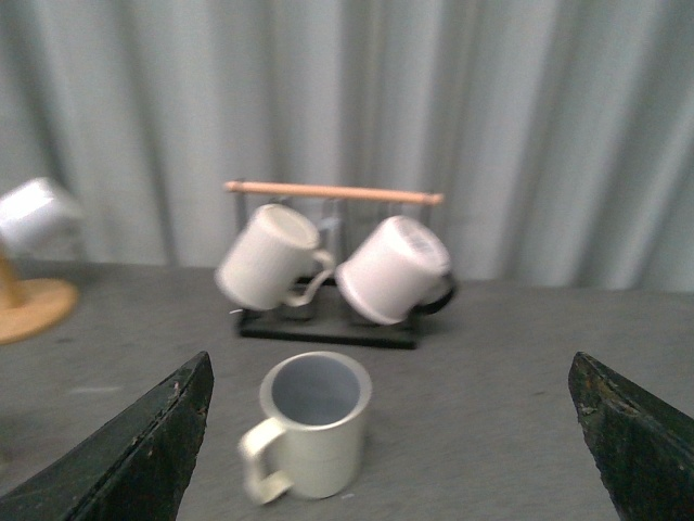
If I put my fingers on the left side of the wooden bar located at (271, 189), from the camera's view, are they between the wooden bar and the smooth white mug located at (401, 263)?
No.
If this photo were flipped left to right, would the smooth white mug appear to the right or left of the wooden bar?
Left.
